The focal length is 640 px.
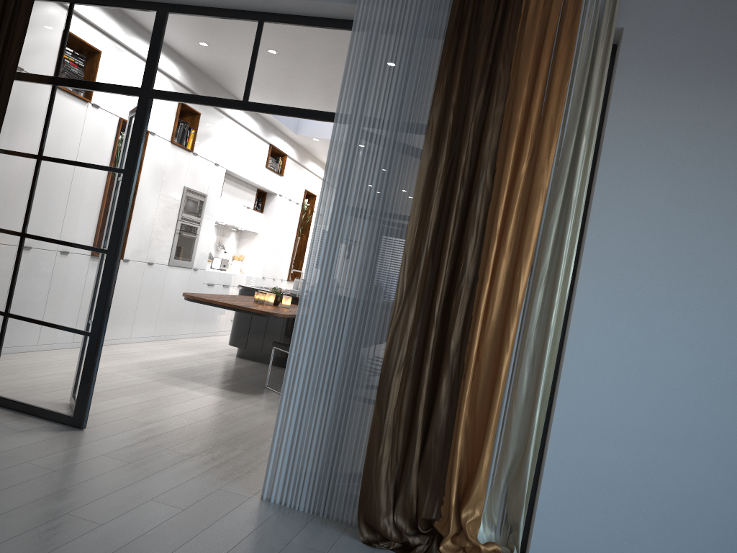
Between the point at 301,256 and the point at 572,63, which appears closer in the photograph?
the point at 572,63

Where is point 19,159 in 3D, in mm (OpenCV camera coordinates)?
(-2290, -657, 4181)

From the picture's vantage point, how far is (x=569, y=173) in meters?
3.11

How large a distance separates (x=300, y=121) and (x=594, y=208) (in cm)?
784

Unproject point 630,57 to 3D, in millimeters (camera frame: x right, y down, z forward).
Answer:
(1292, -1000, 3151)

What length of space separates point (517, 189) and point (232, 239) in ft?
26.7

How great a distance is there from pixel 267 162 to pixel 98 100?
6.09 m

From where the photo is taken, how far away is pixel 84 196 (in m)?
4.05

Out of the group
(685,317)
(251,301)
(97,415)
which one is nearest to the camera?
(685,317)

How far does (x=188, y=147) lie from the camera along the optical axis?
7879 mm

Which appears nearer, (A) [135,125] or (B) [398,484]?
(B) [398,484]

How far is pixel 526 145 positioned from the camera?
314cm

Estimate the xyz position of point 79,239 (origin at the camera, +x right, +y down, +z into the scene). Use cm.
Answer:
(-183, -13, 403)

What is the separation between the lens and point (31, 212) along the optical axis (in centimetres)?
413

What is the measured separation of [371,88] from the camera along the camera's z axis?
341cm

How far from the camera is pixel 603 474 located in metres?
3.03

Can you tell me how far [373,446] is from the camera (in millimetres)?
3047

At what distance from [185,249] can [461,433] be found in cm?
604

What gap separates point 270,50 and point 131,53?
94 centimetres

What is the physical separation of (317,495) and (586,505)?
1332 millimetres

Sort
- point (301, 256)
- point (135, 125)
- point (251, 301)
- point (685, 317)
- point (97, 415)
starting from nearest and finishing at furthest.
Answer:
point (685, 317) → point (135, 125) → point (97, 415) → point (251, 301) → point (301, 256)

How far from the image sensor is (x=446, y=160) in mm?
3181

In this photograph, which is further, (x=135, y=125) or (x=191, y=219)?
(x=191, y=219)
